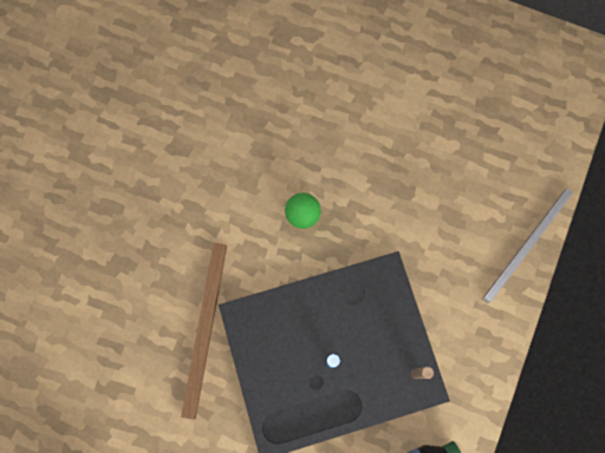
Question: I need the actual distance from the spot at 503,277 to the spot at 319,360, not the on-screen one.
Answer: about 23.4 centimeters

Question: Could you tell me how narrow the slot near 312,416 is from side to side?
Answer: about 3.5 centimeters

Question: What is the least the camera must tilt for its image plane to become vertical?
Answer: about 77 deg

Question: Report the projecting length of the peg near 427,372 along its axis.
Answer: about 6.8 centimeters

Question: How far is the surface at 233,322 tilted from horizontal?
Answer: about 0 deg

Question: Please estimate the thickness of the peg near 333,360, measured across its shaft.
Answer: about 1.3 centimeters

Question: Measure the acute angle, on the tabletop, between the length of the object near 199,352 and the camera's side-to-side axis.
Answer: about 81 deg

